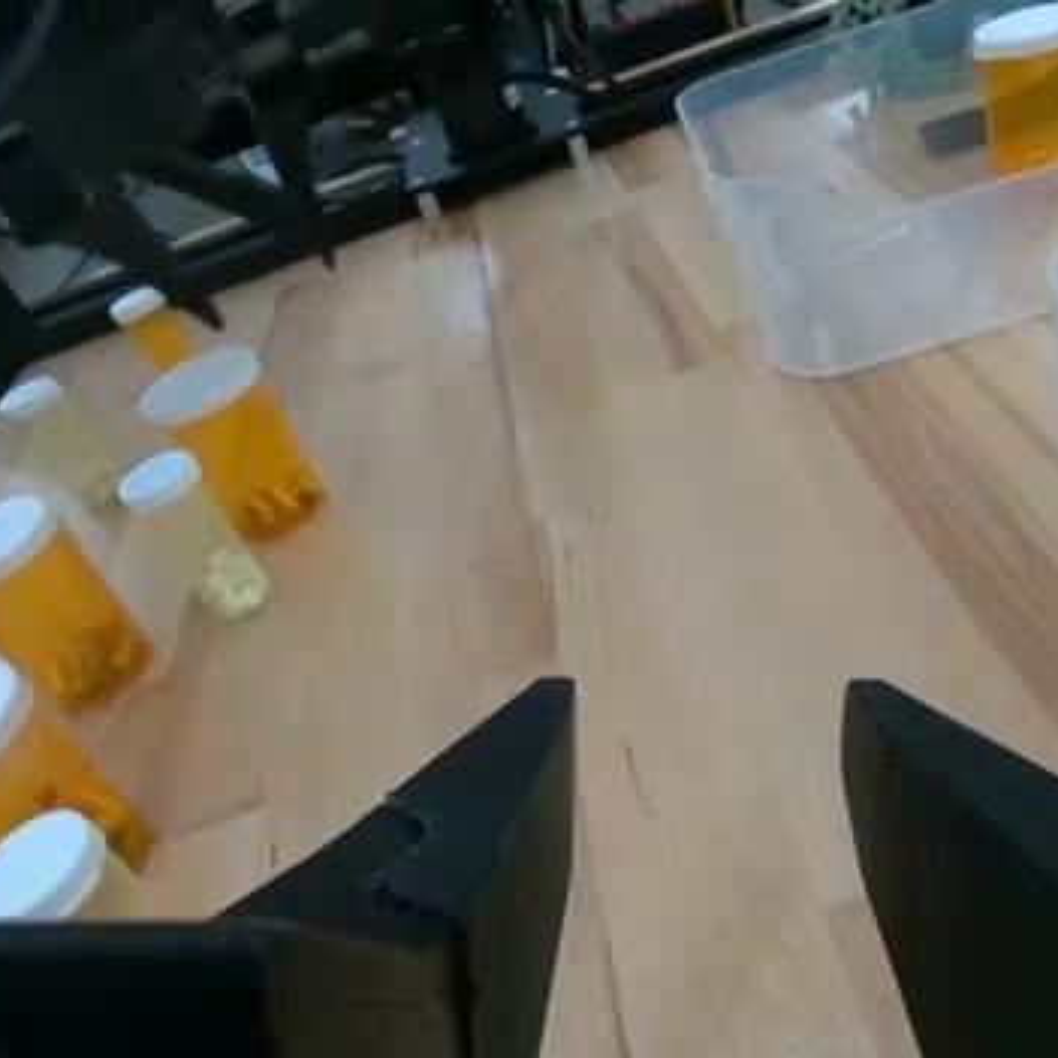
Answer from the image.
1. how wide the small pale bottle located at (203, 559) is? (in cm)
A gripper closing on the small pale bottle located at (203, 559) needs an opening of about 3.1 centimetres.
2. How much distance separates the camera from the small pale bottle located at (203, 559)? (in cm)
The camera is separated from the small pale bottle located at (203, 559) by 34.4 centimetres.
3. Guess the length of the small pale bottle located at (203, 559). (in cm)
The longest side of the small pale bottle located at (203, 559) is approximately 6.5 centimetres.
